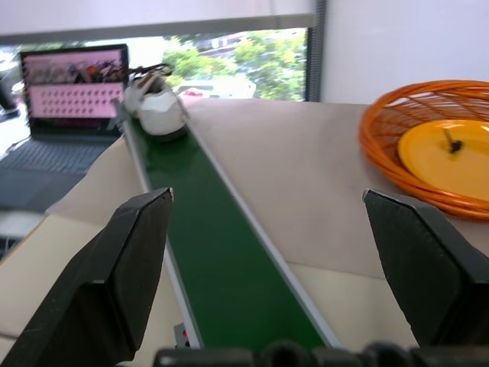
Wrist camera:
real length of the shoe seen at 150,99: 4.2 inches.
distance the shoe seen at 150,99 to the laptop seen at 72,83: 19.9 inches.
width (the shoe seen at 150,99): 2.5 inches.
